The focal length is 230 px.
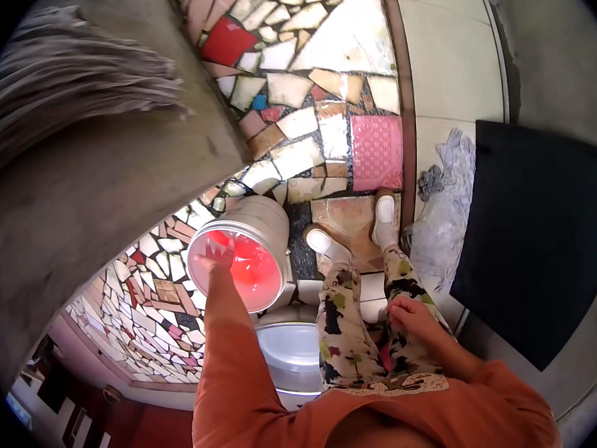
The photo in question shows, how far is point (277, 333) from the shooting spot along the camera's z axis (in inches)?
46.01

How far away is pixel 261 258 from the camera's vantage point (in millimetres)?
668

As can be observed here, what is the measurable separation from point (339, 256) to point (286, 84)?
2.301ft

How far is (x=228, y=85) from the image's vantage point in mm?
743

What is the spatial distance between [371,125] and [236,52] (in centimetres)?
60.6

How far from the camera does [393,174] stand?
33.27 inches

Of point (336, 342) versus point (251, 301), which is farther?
point (251, 301)

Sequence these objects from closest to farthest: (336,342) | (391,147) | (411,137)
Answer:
(336,342) → (411,137) → (391,147)

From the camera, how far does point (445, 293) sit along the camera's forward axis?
92.3 centimetres

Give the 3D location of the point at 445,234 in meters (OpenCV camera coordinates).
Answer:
(0.603, 0.044, 0.804)

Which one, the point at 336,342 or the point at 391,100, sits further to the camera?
the point at 391,100

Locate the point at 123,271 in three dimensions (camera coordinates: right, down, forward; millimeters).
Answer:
(-1142, 308, 1150)

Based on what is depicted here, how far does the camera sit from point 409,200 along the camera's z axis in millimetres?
807

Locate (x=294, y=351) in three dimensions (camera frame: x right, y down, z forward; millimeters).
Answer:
(-31, 716, 1148)

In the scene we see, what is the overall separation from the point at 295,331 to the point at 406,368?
0.764 meters

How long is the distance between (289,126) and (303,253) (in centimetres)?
53.4

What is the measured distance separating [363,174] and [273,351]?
1.097 metres

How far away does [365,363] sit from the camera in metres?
0.479

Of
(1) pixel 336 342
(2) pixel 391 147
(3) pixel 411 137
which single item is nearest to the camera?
(1) pixel 336 342

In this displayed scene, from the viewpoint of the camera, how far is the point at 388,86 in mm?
713

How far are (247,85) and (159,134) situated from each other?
25.26 inches

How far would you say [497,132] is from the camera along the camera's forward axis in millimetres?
577

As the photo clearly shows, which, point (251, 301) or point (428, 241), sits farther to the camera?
point (428, 241)
